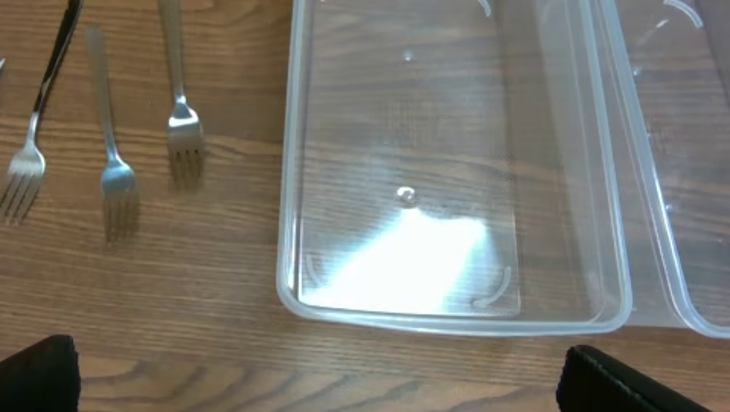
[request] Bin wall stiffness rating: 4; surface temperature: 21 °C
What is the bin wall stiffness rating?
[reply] The bin wall stiffness rating is 4.
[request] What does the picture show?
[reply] A few forks and clear plastic bins lie on a wood-grain surface, with dark gripper tips at the bottom corners.
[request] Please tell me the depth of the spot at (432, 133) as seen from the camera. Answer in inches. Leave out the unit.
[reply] 15.2
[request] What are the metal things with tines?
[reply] Forks
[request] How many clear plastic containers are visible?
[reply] Two
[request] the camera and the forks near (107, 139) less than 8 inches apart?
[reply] No.
